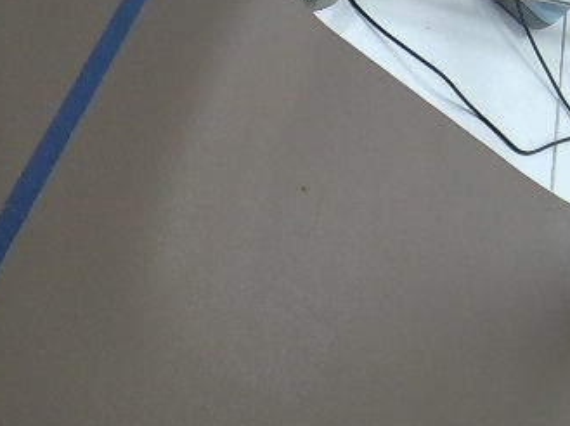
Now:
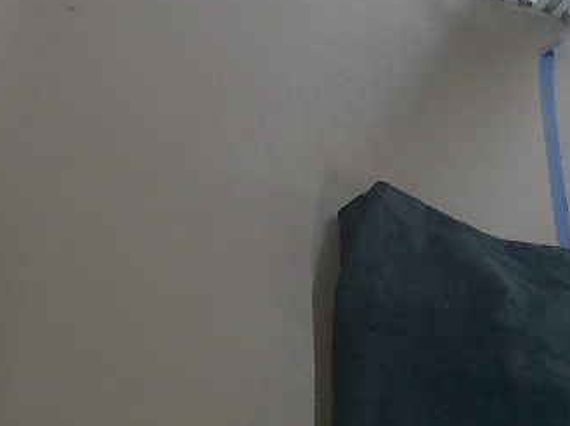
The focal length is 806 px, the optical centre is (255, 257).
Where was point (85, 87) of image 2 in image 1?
[305, 268]
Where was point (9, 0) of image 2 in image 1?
[258, 167]
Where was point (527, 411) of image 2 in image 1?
out of view
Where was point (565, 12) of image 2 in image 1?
out of view
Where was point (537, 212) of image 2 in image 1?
out of view
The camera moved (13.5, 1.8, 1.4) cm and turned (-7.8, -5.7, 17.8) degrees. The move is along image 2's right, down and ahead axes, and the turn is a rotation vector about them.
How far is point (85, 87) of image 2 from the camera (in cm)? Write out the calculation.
Match in image 1: (305, 268)
Lens distortion: small
With the camera's turn undone = (305, 268) rotated by (7.8, 5.7, -17.8) degrees = (370, 130)
Disparity in x = 370 - 85 = 285 px
Pixels from centre = 370 - 255 = 115 px
Depth = (focal length * move right - pixels from centre * move ahead) / disparity = (806 * 13.5 - 115 * 1.4) / 285 = (10881 - 161) / 285 = 10720 / 285 = 37.6 cm
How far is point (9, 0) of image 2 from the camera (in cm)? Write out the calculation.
Match in image 1: (258, 167)
Lens distortion: small
With the camera's turn undone = (258, 167) rotated by (7.8, 5.7, -17.8) degrees = (293, 46)
Disparity in x = 293 - 9 = 284 px
Pixels from centre = 293 - 255 = 38 px
Depth = (focal length * move right - pixels from centre * move ahead) / disparity = (806 * 13.5 - 38 * 1.4) / 284 = (10881 - 53.2) / 284 = 10827.8 / 284 = 38.1 cm
